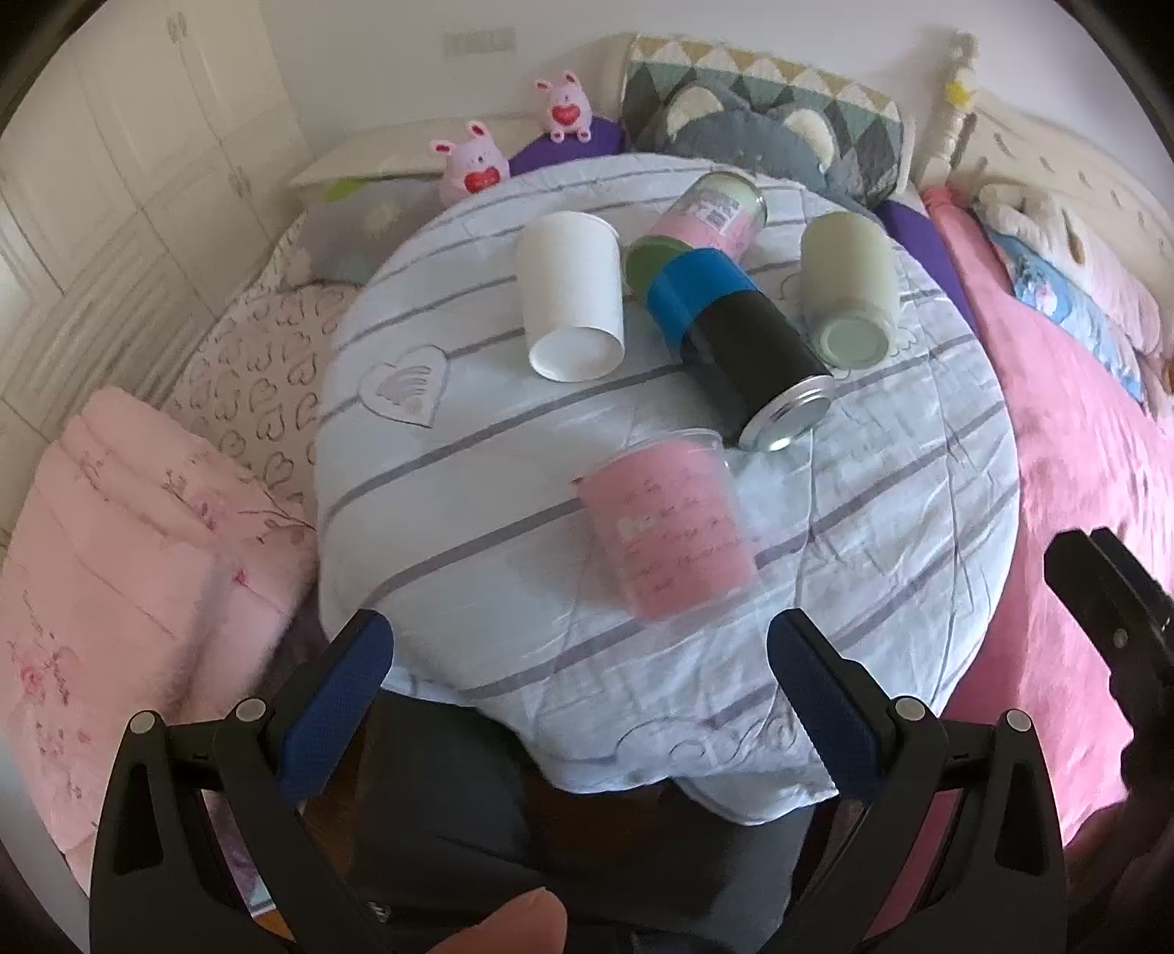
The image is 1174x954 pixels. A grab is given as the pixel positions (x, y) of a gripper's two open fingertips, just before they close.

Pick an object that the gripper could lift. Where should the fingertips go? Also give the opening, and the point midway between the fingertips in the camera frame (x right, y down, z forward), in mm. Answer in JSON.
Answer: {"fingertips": [[579, 563], [744, 519]], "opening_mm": 78, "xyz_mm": [39, 25, 194]}

